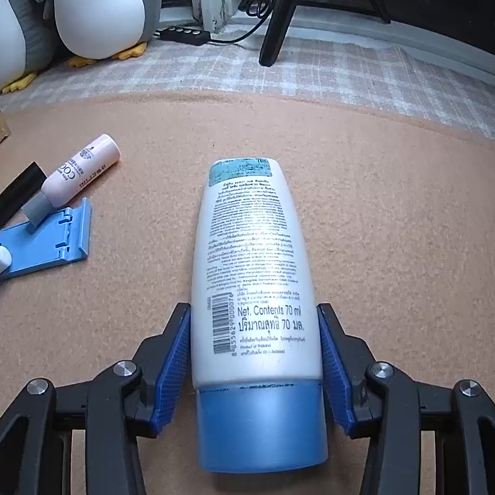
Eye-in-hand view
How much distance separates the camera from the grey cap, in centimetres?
14.4 cm.
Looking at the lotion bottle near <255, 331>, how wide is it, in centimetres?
4.3 cm.
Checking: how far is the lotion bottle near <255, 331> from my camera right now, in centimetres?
9.1 cm.
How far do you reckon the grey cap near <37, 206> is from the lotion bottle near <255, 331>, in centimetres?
14.3 cm.
